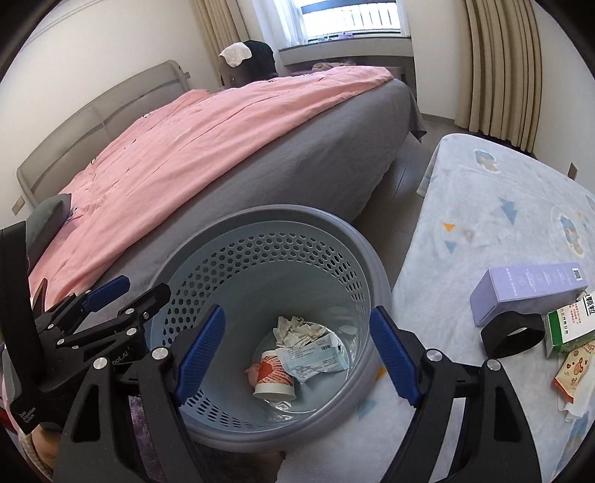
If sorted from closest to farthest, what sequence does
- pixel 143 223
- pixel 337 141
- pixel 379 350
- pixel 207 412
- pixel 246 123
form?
pixel 379 350 → pixel 207 412 → pixel 143 223 → pixel 246 123 → pixel 337 141

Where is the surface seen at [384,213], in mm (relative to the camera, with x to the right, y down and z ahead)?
(373, -153, 929)

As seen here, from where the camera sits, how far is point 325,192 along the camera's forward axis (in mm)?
461

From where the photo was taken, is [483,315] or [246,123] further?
[246,123]

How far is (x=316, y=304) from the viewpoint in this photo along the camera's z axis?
37.6 cm

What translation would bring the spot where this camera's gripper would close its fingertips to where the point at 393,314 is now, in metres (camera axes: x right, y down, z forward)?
(0.078, 0.019, 0.044)

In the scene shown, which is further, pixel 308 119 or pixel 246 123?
pixel 308 119

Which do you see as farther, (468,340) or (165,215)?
(165,215)

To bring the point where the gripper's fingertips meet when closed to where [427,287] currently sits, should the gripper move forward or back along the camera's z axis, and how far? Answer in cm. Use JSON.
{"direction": "forward", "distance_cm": 5.2}

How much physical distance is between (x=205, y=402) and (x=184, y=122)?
0.639 metres

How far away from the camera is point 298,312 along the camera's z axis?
41.3 cm

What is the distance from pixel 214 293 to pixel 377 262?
0.791 ft

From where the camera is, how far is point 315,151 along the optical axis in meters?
0.414

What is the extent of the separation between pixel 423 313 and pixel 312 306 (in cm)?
24.0

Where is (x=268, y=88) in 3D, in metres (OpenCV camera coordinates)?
(-0.088, -0.476, 0.550)

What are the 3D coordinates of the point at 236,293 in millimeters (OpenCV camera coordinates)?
(-98, 71, 347)

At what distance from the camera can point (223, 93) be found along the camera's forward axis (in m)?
1.171

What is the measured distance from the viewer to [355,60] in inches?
61.87

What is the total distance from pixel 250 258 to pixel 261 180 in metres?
0.128

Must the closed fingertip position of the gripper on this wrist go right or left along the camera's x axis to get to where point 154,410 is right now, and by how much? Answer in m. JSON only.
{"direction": "left", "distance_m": 0.043}

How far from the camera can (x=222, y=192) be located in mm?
330

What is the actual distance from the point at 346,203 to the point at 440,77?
1675 mm

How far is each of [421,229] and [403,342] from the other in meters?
0.181

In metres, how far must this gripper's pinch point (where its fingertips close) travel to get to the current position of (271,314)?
0.297

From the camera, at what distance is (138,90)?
1.310 metres

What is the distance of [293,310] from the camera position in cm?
40.9

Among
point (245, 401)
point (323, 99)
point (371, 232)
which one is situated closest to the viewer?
point (245, 401)
